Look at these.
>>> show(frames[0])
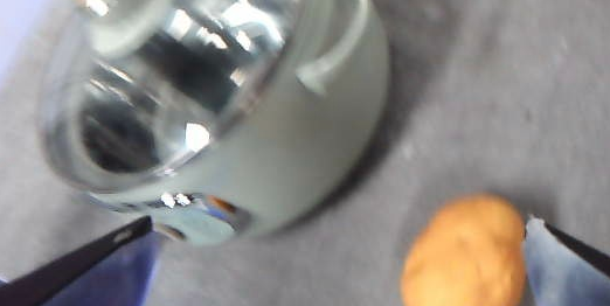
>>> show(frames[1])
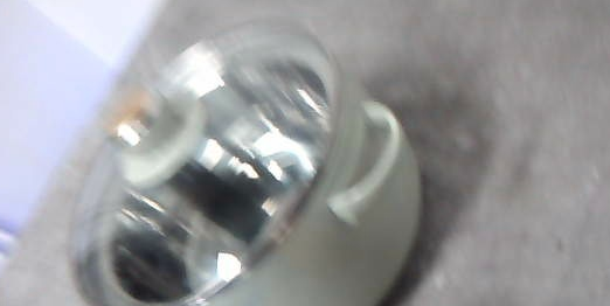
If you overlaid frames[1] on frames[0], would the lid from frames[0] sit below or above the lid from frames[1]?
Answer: Above.
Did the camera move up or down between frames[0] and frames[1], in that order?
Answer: Up.
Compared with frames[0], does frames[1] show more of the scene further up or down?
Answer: Up.
